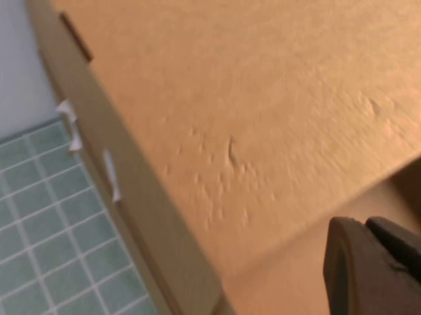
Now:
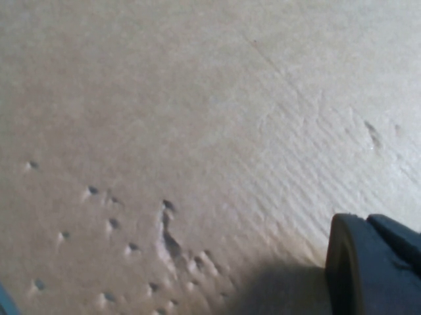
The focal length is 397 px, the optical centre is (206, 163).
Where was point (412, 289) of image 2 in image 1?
on the gripper
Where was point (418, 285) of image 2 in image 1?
on the gripper
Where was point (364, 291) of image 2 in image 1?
on the gripper
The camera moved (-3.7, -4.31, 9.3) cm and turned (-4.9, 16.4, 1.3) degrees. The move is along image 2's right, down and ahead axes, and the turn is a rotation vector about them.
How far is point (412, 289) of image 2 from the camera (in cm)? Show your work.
Match in image 1: it moves with the camera, so can't triangulate
Depth ≈ 7.8 cm
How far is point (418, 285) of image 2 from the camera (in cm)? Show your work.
Match in image 1: it moves with the camera, so can't triangulate
Depth ≈ 8.0 cm
